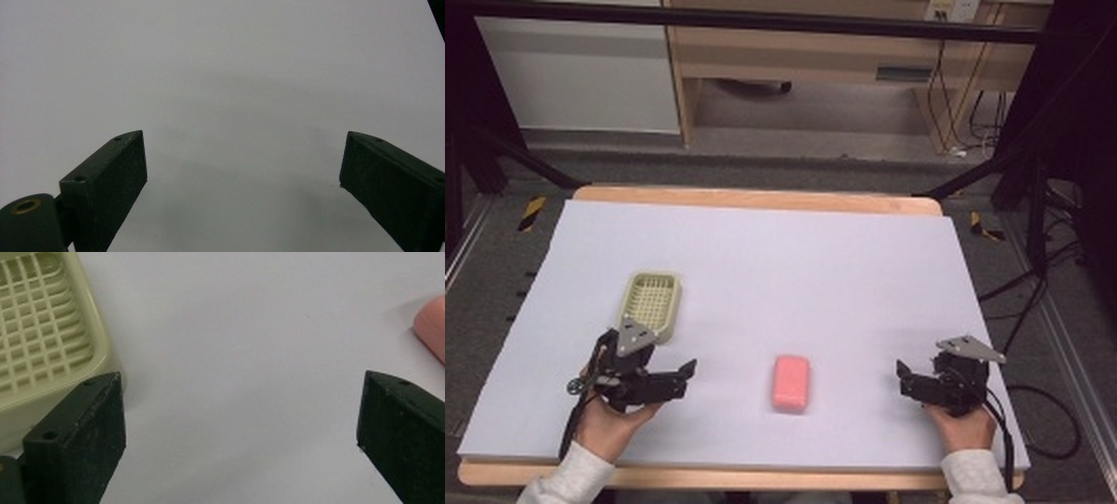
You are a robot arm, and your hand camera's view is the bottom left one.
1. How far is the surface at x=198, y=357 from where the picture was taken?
Estimated at 19.9 cm.
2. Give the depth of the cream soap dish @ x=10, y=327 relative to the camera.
I'd estimate 18.3 cm.
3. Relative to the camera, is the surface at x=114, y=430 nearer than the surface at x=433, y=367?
yep
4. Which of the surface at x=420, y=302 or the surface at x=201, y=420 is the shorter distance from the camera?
Closer: the surface at x=201, y=420
